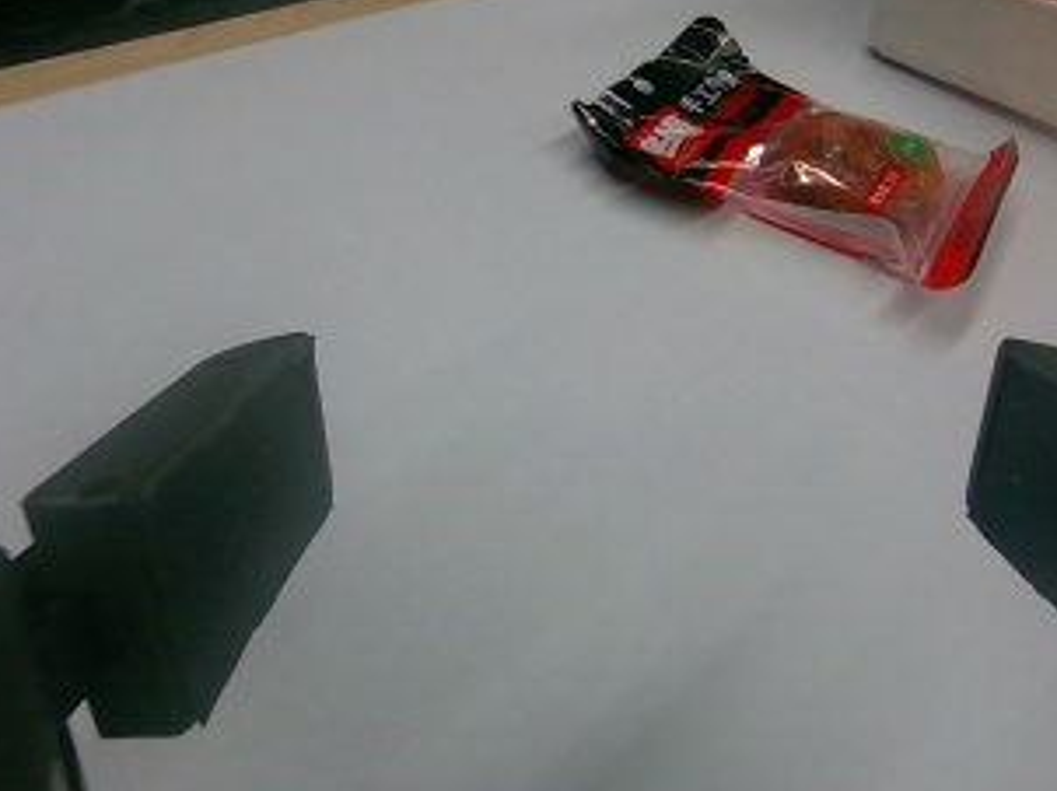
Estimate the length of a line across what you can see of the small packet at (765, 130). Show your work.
Actual size ~ 15.1 cm
Edge pixels: (630, 75), (989, 223)
Size in the image = sqrt((989 - 630)**2 + (223 - 75)**2) = 388 px
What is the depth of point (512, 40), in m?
0.361
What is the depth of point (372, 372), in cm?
21.1
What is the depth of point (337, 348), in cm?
21.6
